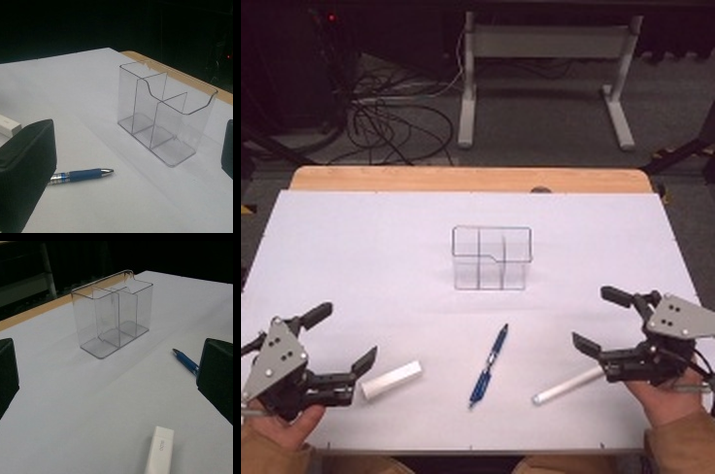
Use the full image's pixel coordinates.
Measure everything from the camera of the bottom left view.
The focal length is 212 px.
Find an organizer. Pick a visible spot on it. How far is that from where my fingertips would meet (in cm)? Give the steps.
Where the fingertips would meet: at (111, 361), depth ≈ 11.2 cm
Organizer: at (114, 318), depth ≈ 31.8 cm
Forward = object depth - fingertip depth = 31.8 - 11.2 = 20.6 cm
Right of the fingertips ≈ 2.4 cm
Down from the fingertips ≈ -6.2 cm
Distance = √(forward² + right² + down²) = √(20.6² + 2.4² + (-6.2)²) = 21.6 cm
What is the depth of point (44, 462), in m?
0.22
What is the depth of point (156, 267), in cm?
116.1
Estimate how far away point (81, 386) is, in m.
0.30
